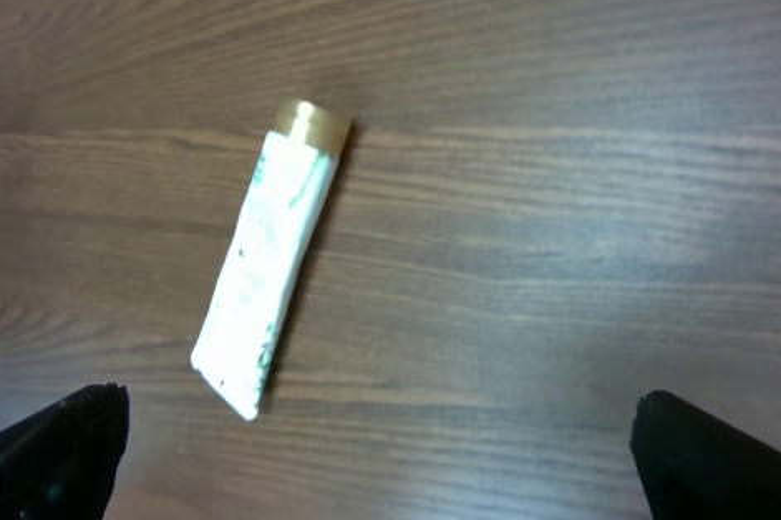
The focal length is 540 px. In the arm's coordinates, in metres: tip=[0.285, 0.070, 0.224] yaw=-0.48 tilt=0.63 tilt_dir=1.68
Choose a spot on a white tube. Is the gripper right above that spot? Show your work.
White tube: pixel (231, 355)
Spot straight below the gripper: (536, 312)
Error right in the picture ≈ -0.205 m
Error up in the picture ≈ -0.036 m
Picture right, in the arm's axes = (cos(yaw), sin(yaw)) = (cos(-0.48), sin(-0.48)) = (0.887, -0.462)
Picture up, in the arm's axes = (-sin(yaw), cos(yaw)) = (0.462, 0.887)
Move = error right × picture right + error up × picture up = -0.205 × (0.887, -0.462) + (-0.036) × (0.462, 0.887) = (-0.198, 0.063) m
Goal = tip + move = (0.285, 0.070) + (-0.198, 0.063) = (0.087, 0.133) m
Distance to move = √((-0.198)² + 0.063²) = 0.208 m
Lined up (within 0.02 m)? 0.208 ≥ 0.02, so no
